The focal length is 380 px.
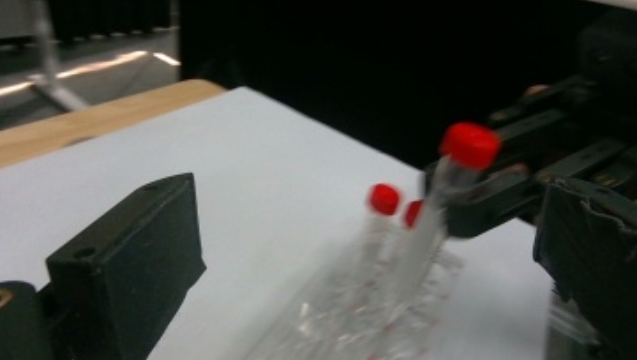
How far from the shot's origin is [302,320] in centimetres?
30.3

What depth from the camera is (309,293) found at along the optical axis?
32.5cm

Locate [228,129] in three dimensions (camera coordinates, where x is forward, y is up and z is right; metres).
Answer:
(0.509, 0.066, -0.118)

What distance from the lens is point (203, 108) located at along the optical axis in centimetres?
54.1

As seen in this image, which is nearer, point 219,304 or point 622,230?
point 622,230

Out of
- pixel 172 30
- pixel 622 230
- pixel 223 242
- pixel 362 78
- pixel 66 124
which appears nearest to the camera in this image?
pixel 622 230

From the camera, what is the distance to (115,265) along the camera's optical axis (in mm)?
66

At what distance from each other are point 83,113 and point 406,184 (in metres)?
0.432

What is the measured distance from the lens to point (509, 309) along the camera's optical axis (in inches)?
13.81

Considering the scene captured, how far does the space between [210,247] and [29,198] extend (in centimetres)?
17.0

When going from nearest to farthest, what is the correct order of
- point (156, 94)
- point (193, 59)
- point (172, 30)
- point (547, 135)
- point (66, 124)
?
point (547, 135) → point (66, 124) → point (156, 94) → point (193, 59) → point (172, 30)

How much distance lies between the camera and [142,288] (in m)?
0.073

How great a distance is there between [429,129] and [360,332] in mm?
804

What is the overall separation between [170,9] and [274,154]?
2.368 meters

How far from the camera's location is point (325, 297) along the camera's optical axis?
326mm

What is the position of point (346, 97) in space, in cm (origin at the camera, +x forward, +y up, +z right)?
(118.0, 25.3, 8.8)

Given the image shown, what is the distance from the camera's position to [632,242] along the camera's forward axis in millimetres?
59

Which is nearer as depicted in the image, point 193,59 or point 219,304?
point 219,304

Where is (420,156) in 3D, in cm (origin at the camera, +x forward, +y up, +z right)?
(106.4, 6.7, 28.7)

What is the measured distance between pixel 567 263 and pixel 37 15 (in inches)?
72.14

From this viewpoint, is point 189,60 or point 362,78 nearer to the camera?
point 362,78

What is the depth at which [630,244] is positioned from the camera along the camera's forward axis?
60 millimetres

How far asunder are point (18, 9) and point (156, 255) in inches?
71.70
